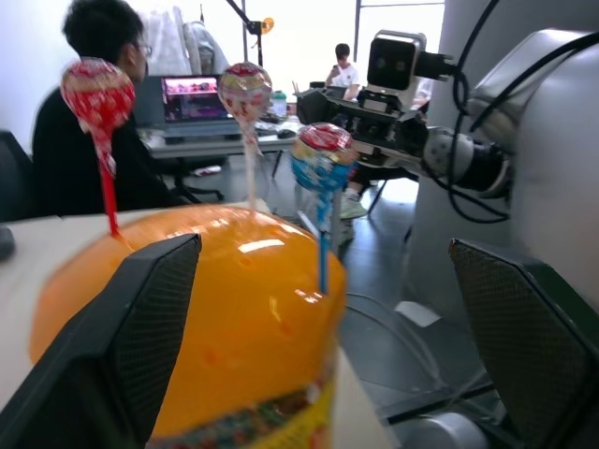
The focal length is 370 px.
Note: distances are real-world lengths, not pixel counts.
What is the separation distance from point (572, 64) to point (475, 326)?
0.263 metres

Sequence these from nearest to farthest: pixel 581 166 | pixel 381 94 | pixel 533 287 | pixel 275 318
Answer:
pixel 533 287
pixel 275 318
pixel 581 166
pixel 381 94

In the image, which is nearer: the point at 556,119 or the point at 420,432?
the point at 556,119

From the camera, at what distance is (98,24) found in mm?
981

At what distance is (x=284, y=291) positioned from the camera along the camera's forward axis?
0.154 meters

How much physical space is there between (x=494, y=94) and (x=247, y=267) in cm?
26.6

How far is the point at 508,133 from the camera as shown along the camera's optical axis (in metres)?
0.307

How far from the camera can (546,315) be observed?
65 millimetres

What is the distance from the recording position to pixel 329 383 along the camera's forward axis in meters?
0.172

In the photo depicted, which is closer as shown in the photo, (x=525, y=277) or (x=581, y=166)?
(x=525, y=277)

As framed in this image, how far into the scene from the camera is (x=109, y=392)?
59 mm

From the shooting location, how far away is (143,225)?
0.581ft

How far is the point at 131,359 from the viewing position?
62mm

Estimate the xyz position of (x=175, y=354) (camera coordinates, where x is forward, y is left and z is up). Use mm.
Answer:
(85, 29, -30)

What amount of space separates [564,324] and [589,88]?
0.255 meters

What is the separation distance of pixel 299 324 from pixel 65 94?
15.8cm

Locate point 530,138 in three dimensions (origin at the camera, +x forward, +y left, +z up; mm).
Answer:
(276, -175, 67)

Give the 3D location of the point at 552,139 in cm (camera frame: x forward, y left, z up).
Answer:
(25.8, -18.0, 6.2)

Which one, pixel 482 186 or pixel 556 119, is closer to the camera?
pixel 556 119

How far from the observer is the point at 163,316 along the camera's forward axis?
0.076 m

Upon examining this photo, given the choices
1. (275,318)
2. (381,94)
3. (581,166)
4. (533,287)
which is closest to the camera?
(533,287)

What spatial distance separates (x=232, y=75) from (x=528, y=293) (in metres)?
0.182

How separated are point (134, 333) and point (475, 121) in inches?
13.94
